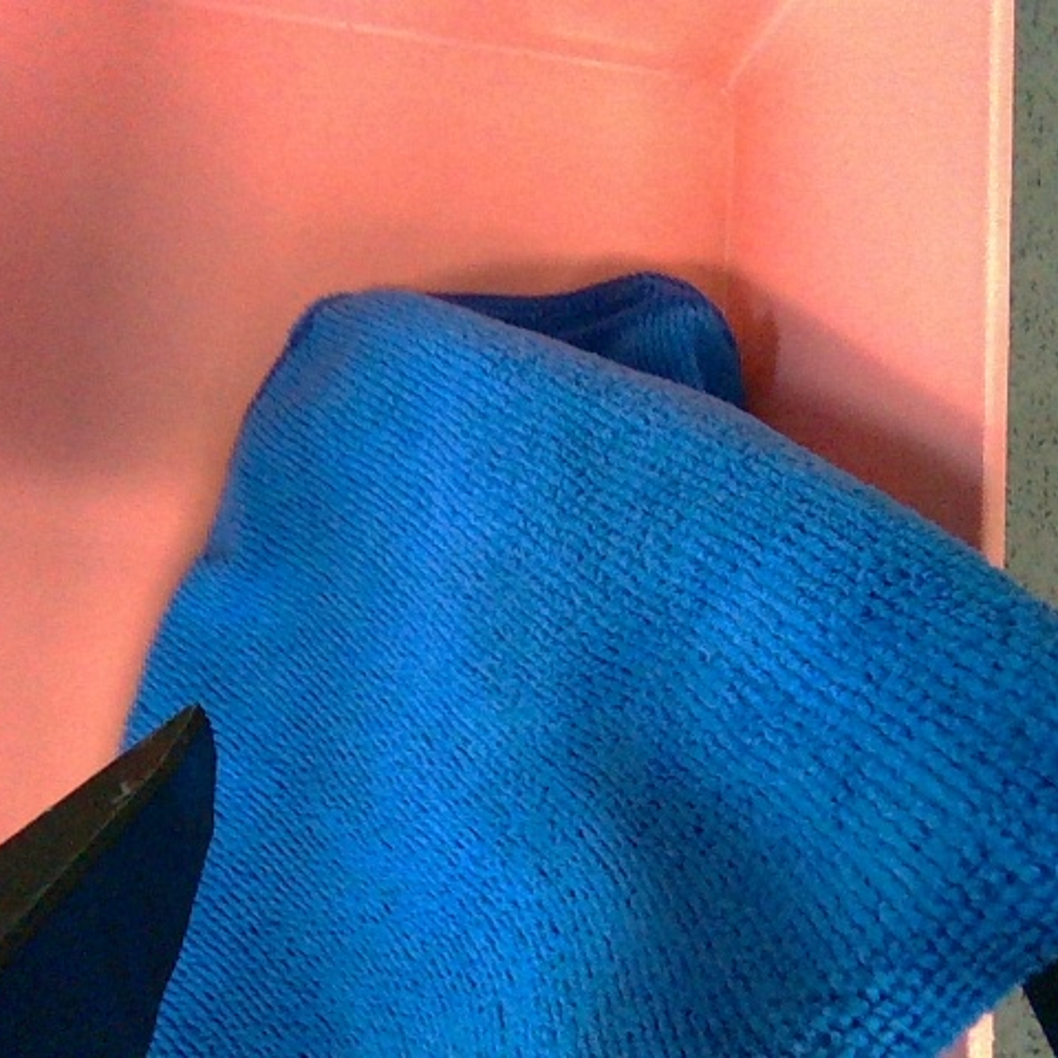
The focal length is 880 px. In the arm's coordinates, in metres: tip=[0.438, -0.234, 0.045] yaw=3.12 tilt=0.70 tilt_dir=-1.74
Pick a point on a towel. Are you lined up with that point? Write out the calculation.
Towel: at (635, 739)
Spot straight below the gripper: (511, 723)
Offset right in the image ≈ 0.015 m
Offset up in the image ≈ -0.002 m
Image right, in the arm's axes = (cos(yaw), sin(yaw)) = (cos(3.12), sin(3.12)) = (-1.000, 0.022)
Image up, in the arm's axes = (-sin(yaw), cos(yaw)) = (-0.022, -1.000)
Move = offset right × image right + offset up × image up = 0.015 × (-1.000, 0.022) + (-0.002) × (-0.022, -1.000) = (-0.015, 0.002) m
Goal = tip + move = (0.438, -0.234) + (-0.015, 0.002) = (0.423, -0.232) m
Length of the move = √((-0.015)² + 0.002²) = 0.015 m
Lined up (within 0.02 m)? 0.015 < 0.02, so yes
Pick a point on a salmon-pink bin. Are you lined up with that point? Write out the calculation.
Salmon-pink bin: at (71, 210)
Spot straight below the gripper: (511, 723)
Offset right in the image ≈ -0.100 m
Offset up in the image ≈ 0.118 m
Image right, in the arm's axes = (cos(yaw), sin(yaw)) = (cos(3.12), sin(3.12)) = (-1.000, 0.022)
Image up, in the arm's axes = (-sin(yaw), cos(yaw)) = (-0.022, -1.000)
Move = offset right × image right + offset up × image up = -0.100 × (-1.000, 0.022) + 0.118 × (-0.022, -1.000) = (0.097, -0.120) m
Goal = tip + move = (0.438, -0.234) + (0.097, -0.120) = (0.535, -0.354) m
Length of the move = √(0.097² + (-0.120)²) = 0.154 m
Lined up (within 0.02 m)? 0.154 ≥ 0.02, so no
